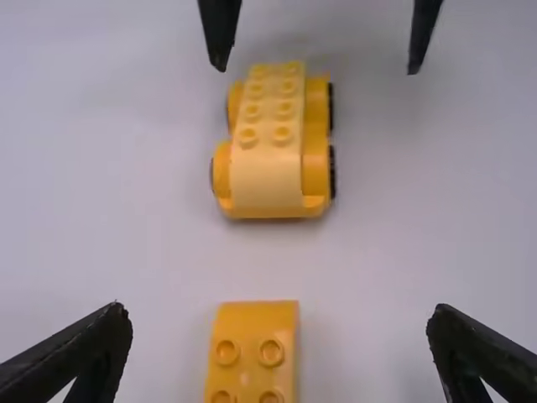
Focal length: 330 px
how far forward along the gripper's axis is the studded block seen at (252,353) relative to the finger tips
Answer in metres.
0.011 m

Fingertips to the car seen at (269,152), what's the distance?
[1] 0.157 m
[2] 0.075 m
[2] 0.075 m

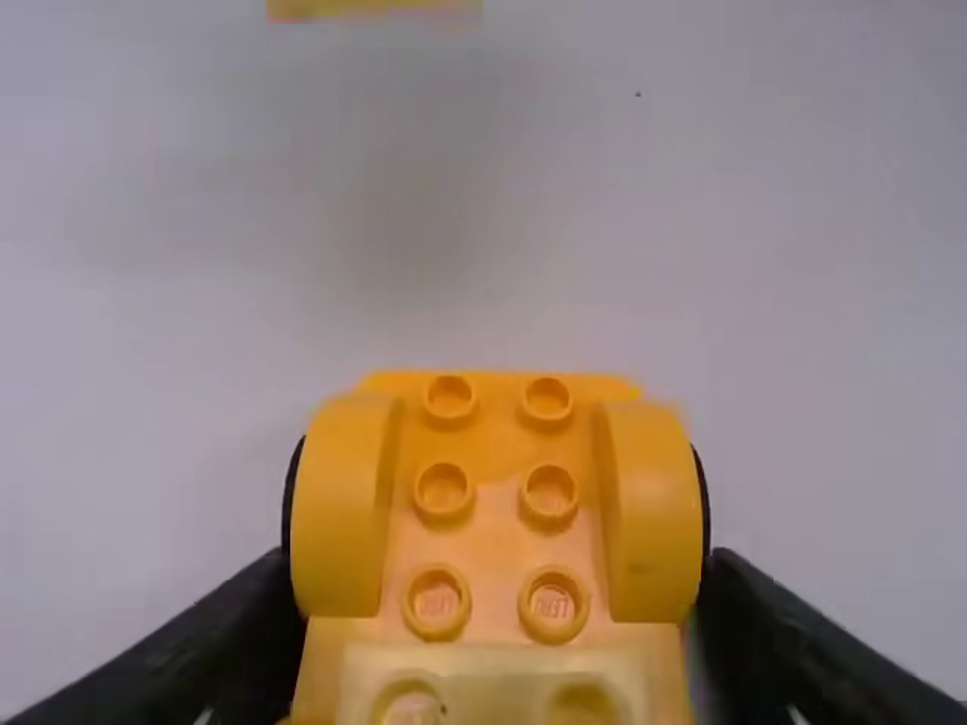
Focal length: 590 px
Fingertips to the paler yellow brick seen at (493,681), what's the distance? Answer in metres.
0.024 m

